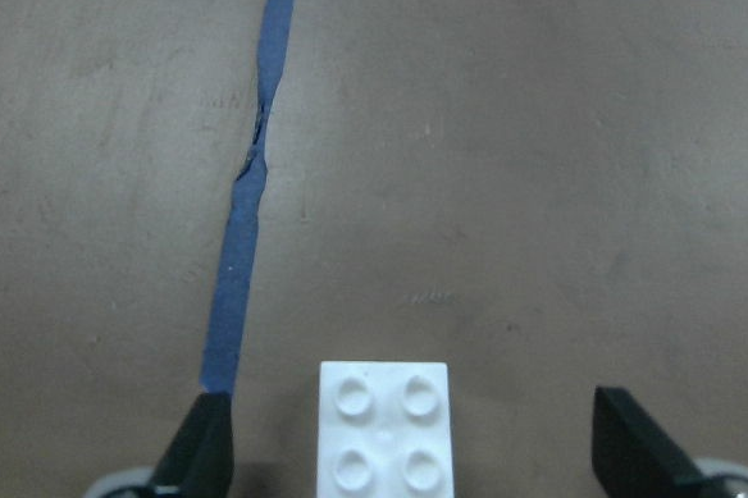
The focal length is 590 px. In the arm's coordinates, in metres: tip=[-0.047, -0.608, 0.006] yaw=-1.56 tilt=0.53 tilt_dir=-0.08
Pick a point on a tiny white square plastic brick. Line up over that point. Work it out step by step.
Tiny white square plastic brick: pixel (383, 409)
Spot straight below the gripper: (410, 409)
Gap right in the image ~ -0.008 m
Gap up in the image ~ -0.001 m
Image right, in the arm's axes = (cos(yaw), sin(yaw)) = (cos(-1.56), sin(-1.56)) = (0.011, -1.000)
Image up, in the arm's axes = (-sin(yaw), cos(yaw)) = (1.000, 0.011)
Move = gap right * image right + gap up * image up = -0.008 * (0.011, -1.000) + (-0.001) * (1.000, 0.011) = (-0.001, 0.008) m
Goal = tip + move = (-0.047, -0.608) + (-0.001, 0.008) = (-0.048, -0.600) m
Length of the move = sqrt((-0.001)**2 + 0.008**2) = 0.008 m
Lined up to begin with (within 0.02 m)? 0.008 < 0.02, so yes
